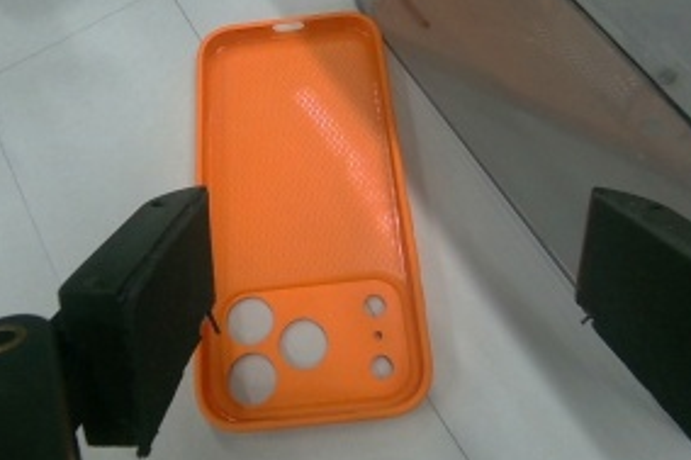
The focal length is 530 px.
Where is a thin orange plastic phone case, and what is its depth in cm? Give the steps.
Position in the image: (300, 159)
Endpoints: (275, 23), (318, 422)
Size in pixels = √((318 - 275)² + (422 - 23)²) = 401 px
Actual size ≈ 15.5 cm
Depth = focal length · actual size / size in pixels = 530 · 15.5 / 401 = 20.5 cm
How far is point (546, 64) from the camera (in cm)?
12.5
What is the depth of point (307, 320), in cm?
18.4
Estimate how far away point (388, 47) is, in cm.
22.0
